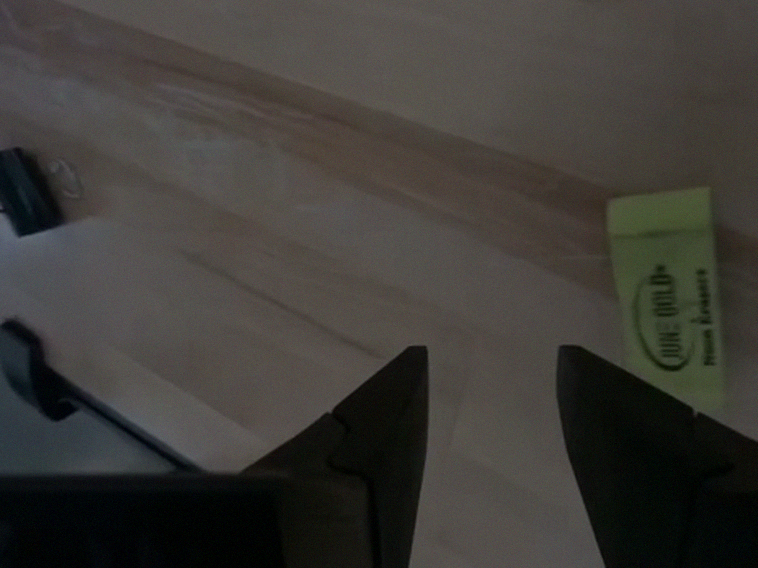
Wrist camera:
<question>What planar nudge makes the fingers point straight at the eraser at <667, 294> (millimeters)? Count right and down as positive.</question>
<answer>(37, -13)</answer>
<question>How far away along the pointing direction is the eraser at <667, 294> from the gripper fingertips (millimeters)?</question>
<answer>6</answer>
